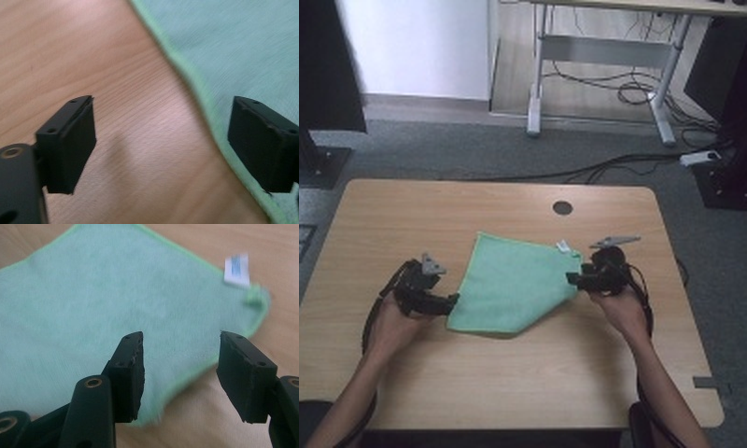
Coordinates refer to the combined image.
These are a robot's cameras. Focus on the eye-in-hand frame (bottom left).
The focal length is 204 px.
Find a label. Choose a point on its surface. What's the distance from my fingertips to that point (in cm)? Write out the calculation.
Where the fingertips would meet: at (180, 347), depth ≈ 11.2 cm
Label: at (236, 270), depth ≈ 19.5 cm
Forward = object depth - fingertip depth = 19.5 - 11.2 = 8.3 cm
Right of the fingertips ≈ 6.1 cm
Down from the fingertips ≈ -7.0 cm
Distance = sqrt(forward^2 + right^2 + down^2) = sqrt(8.3^2 + 6.1^2 + (-7.0)^2) = 12.5 cm
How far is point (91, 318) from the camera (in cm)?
19.2
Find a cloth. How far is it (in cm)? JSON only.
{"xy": [106, 308], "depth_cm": 19.5}
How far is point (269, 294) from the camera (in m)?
0.178
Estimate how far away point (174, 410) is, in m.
0.146
